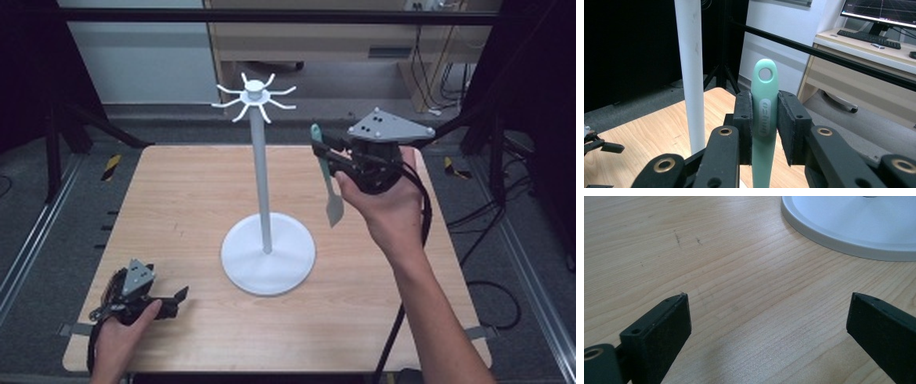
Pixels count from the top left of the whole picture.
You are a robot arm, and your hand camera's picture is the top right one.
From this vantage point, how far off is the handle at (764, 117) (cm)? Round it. About 11cm.
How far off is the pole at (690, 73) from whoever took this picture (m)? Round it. The pole at (690, 73) sits about 0.16m away.
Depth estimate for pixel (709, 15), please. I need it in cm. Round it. Roughly 153cm.
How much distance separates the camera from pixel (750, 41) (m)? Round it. Roughly 1.74m.
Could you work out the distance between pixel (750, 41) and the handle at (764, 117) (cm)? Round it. Around 171cm.
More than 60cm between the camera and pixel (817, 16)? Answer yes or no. Yes
